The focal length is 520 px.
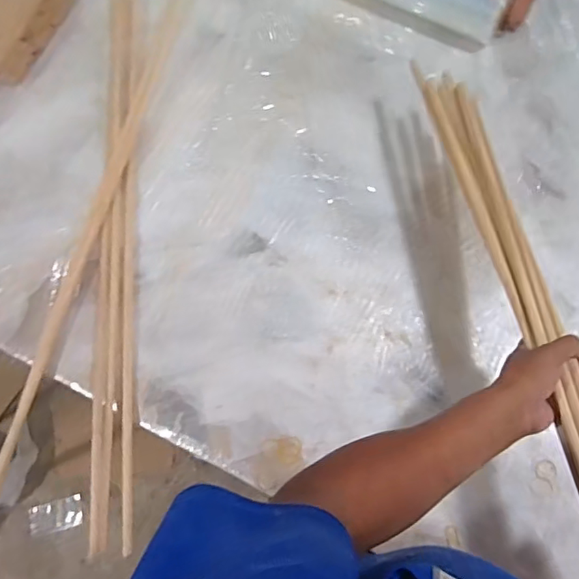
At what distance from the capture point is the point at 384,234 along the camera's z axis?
0.805 m

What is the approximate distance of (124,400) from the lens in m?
0.778

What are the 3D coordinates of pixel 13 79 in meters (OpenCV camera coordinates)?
(-0.444, -0.341, 0.975)

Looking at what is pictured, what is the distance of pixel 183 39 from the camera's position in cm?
96.6

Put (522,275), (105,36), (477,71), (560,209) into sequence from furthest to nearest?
(105,36)
(477,71)
(560,209)
(522,275)

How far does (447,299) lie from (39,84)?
0.761m

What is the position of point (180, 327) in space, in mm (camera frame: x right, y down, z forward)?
(-154, 60, 806)

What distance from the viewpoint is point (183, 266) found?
84.1cm

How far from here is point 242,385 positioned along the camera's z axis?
766 millimetres

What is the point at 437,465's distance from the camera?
44.8 cm

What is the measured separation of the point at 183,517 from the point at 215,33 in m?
0.863

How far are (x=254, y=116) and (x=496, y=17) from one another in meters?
0.424

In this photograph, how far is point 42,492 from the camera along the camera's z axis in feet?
5.060

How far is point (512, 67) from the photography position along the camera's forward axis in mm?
885

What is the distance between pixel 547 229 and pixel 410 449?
49.8 centimetres

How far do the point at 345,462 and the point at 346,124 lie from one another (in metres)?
0.614

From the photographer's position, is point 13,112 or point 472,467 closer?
point 472,467

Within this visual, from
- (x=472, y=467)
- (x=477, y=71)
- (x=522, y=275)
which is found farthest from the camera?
(x=477, y=71)

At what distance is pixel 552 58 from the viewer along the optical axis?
2.890 ft

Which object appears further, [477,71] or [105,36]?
[105,36]

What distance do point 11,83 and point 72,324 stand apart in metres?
0.445

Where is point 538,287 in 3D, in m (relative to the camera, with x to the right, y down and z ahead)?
(0.294, -0.001, 0.580)

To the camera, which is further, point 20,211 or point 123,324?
point 20,211
